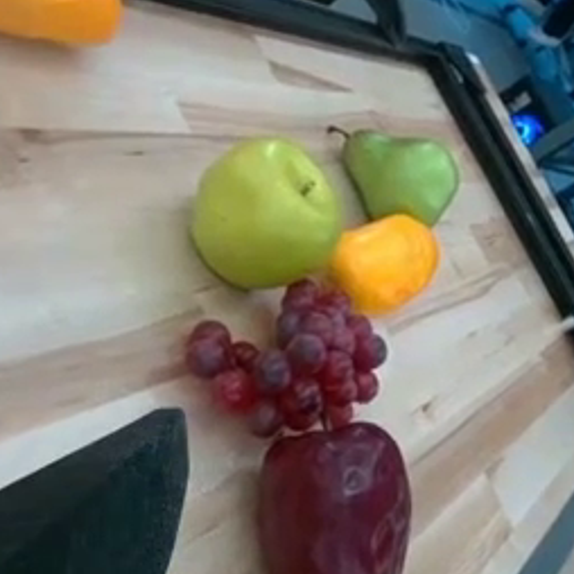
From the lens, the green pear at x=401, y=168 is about 51.1 cm away.
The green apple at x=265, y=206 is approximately 7.4 cm in width.
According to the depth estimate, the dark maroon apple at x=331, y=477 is 30.2 cm from the camera.
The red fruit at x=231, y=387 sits 32.9 cm from the camera.
